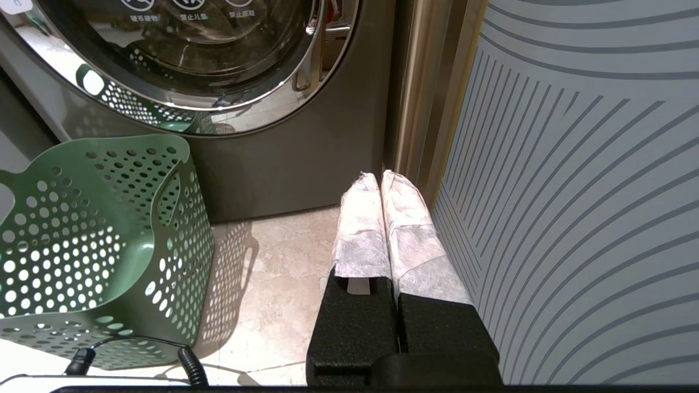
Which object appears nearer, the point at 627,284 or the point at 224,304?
the point at 627,284

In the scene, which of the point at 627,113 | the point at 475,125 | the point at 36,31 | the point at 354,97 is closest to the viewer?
the point at 627,113

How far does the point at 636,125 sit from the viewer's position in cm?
17.8

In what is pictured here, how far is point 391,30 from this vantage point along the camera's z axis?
2.138 feet

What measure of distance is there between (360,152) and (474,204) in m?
0.508

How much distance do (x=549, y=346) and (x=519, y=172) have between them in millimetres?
133

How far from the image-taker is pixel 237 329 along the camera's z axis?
2.443ft

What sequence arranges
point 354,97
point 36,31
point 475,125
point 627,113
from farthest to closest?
point 354,97, point 36,31, point 475,125, point 627,113

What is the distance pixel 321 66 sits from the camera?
0.649 metres

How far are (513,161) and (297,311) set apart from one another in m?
0.614

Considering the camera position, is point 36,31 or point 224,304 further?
point 224,304

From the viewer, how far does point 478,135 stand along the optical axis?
0.327 metres

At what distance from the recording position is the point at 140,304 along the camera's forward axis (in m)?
0.525

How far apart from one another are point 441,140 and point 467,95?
61 mm

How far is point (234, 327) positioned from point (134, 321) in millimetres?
247

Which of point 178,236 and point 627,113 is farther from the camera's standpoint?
point 178,236

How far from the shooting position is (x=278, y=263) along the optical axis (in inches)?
33.54

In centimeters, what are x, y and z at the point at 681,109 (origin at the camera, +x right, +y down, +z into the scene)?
(15.1, -4.0, 16.0)

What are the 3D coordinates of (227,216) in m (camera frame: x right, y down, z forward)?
(-0.319, 0.053, 0.907)

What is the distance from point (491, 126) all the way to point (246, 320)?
0.658 meters

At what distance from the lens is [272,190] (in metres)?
0.861

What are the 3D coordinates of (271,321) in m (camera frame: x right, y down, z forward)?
(-0.171, 0.269, 0.754)

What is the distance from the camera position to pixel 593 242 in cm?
21.0
